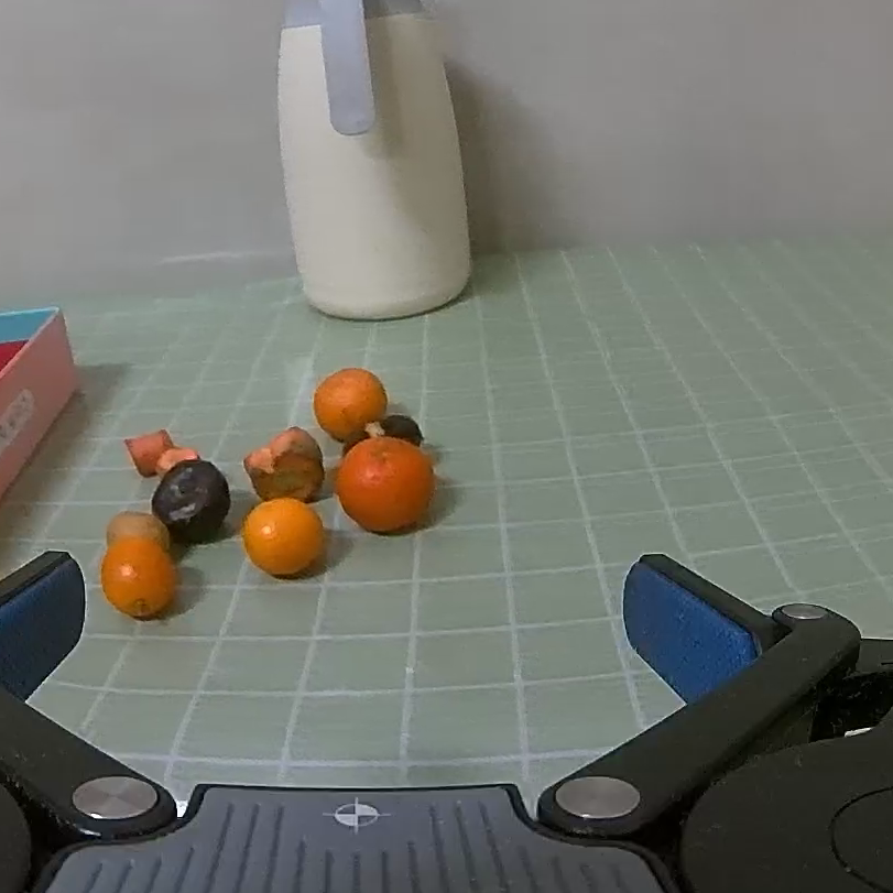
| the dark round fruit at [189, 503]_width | 0.034m |
